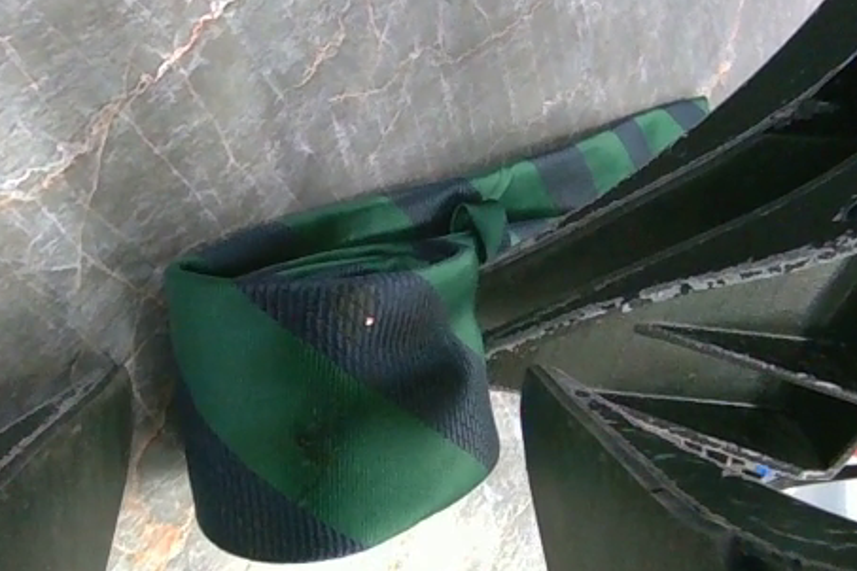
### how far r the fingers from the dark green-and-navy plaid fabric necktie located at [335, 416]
Approx. 17 millimeters.

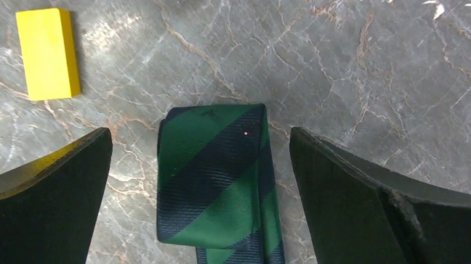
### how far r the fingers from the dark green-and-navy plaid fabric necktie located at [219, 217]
Approx. 40 millimeters.

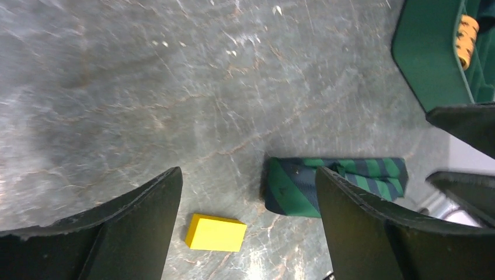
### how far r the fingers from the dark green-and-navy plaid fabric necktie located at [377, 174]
Approx. 316 millimeters.

